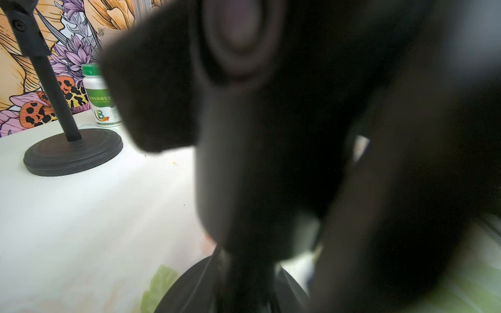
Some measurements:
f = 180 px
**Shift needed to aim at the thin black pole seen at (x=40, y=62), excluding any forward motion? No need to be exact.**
251 mm to the left, then 82 mm up

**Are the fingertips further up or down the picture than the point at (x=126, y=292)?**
up

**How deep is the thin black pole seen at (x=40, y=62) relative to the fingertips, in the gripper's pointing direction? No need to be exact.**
176 mm

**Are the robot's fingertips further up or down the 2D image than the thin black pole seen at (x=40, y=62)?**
down

